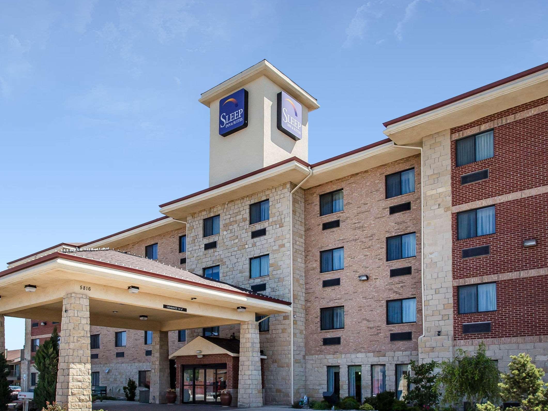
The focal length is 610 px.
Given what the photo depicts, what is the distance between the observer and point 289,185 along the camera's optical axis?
3163 cm

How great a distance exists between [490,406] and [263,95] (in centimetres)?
2240

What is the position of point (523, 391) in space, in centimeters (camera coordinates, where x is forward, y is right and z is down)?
(1635, 656, 491)

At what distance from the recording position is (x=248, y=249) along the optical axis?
32852mm

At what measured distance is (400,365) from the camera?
26.8 meters

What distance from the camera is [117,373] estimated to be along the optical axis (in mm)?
41978

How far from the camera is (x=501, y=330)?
23.2m

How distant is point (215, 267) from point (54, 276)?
14869mm

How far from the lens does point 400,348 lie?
2684cm

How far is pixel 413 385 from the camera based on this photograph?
2603cm

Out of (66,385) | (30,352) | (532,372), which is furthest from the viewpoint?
(30,352)

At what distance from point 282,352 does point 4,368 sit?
12712mm

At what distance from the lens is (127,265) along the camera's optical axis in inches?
917

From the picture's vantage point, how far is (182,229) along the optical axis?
40.0 m

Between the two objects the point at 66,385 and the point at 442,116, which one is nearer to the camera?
the point at 66,385

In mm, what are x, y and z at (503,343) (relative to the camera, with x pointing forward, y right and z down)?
(23017, 8502, 5140)

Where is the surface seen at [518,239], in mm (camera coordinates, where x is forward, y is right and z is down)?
(23436, 9209, 1293)

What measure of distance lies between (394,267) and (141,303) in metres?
11.5

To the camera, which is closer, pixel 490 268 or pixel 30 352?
pixel 490 268

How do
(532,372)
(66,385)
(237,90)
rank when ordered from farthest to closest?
1. (237,90)
2. (66,385)
3. (532,372)

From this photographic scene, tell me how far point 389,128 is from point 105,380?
93.8 feet

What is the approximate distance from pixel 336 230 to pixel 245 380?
28.3ft

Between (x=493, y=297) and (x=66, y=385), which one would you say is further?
(x=493, y=297)
